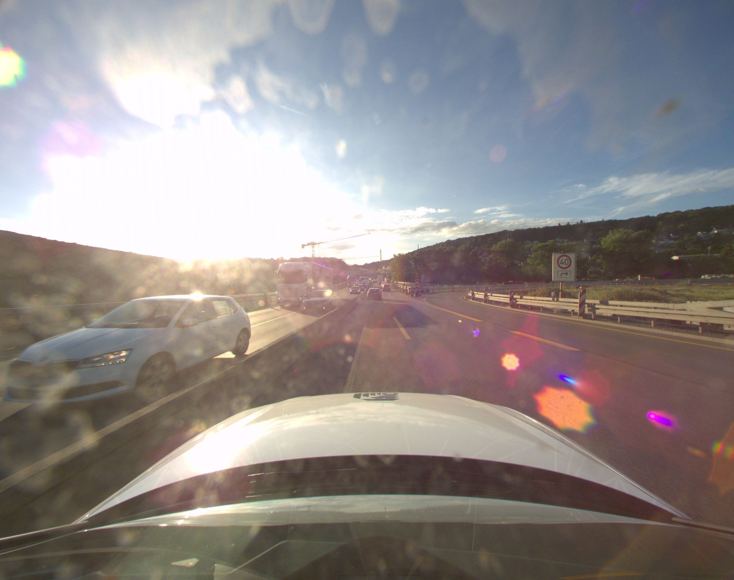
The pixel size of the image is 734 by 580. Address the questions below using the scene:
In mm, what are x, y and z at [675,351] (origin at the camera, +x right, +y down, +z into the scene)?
(7107, 1451, 6441)

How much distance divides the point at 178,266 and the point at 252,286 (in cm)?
1127

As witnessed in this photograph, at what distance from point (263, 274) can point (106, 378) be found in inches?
2058

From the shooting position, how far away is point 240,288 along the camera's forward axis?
3584 centimetres

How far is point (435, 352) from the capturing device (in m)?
6.51

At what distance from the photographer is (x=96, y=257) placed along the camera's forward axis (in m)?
20.5

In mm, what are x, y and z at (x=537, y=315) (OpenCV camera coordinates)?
(8938, 1438, 14800)

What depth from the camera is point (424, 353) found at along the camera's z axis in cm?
643

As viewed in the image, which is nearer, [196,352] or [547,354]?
[196,352]

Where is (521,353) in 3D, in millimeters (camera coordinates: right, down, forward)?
(3416, 1477, 6287)

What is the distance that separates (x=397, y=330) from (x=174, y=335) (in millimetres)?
7031

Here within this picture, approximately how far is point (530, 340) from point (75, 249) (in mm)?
28657

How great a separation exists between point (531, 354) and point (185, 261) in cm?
3681

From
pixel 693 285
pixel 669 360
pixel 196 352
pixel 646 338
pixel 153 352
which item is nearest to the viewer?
pixel 153 352

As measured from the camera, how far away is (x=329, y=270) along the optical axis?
36.1 m

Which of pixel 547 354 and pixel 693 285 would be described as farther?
pixel 693 285

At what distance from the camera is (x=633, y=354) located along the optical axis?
6.12m

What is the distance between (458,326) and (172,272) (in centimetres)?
2787

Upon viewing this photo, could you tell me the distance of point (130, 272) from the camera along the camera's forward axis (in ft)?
70.4

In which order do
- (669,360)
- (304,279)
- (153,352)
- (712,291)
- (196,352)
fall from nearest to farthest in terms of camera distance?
(153,352) → (196,352) → (669,360) → (304,279) → (712,291)

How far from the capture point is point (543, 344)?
287 inches

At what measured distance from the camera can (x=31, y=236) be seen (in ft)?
58.1

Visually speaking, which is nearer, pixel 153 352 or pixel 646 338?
pixel 153 352
